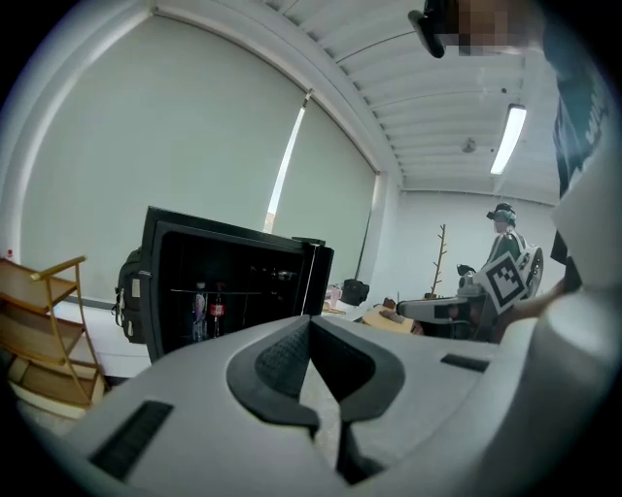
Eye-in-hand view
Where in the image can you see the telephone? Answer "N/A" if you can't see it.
N/A

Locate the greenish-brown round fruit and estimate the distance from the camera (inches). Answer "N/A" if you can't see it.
N/A

what depth is the spot at pixel 313,130 at
Answer in inches. Tell me briefly.
The spot at pixel 313,130 sits about 48.9 inches away.

